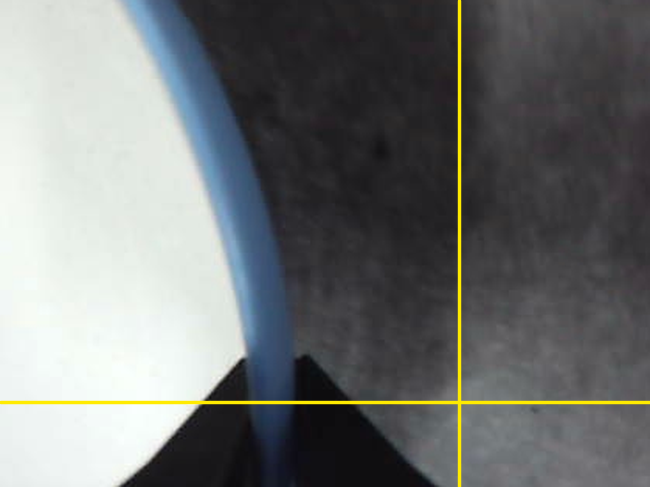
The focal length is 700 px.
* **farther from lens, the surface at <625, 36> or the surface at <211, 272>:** surface at <211, 272>
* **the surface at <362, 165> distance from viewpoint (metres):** 0.141
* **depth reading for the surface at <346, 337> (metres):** 0.150
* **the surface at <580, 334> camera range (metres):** 0.132
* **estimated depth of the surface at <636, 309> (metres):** 0.128
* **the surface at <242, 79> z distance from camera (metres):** 0.147
